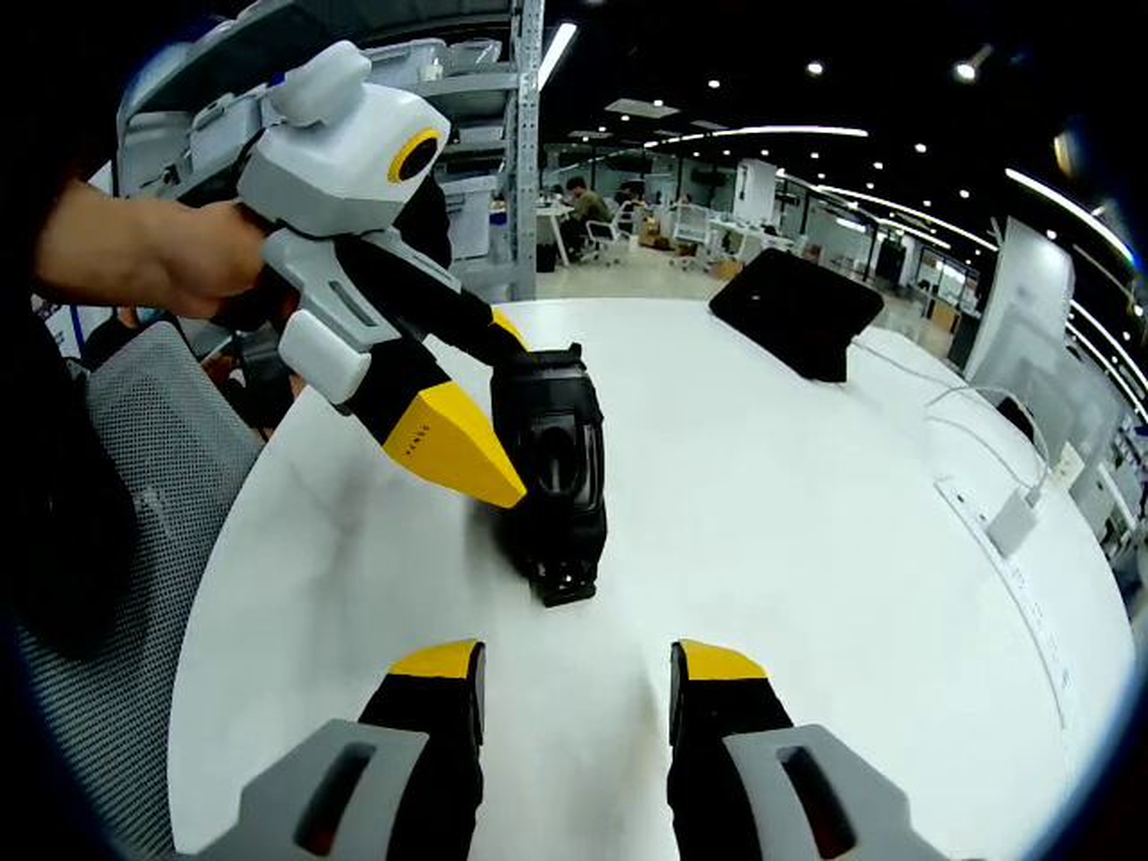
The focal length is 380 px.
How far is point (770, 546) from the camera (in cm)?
19.1
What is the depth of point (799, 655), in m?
0.14
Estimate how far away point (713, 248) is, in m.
3.93
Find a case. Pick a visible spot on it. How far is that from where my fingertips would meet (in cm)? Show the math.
Where the fingertips would meet: pixel (590, 630), depth ≈ 12.5 cm
Case: pixel (553, 470), depth ≈ 14.2 cm
Ahead = object depth − fingertip depth = 14.2 − 12.5 = 1.7 cm
Right of the fingertips ≈ -1.4 cm
Down from the fingertips ≈ -5.6 cm
Distance = √(ahead² + right² + down²) = √(1.7² + (-1.4)² + (-5.6)²) = 6.0 cm
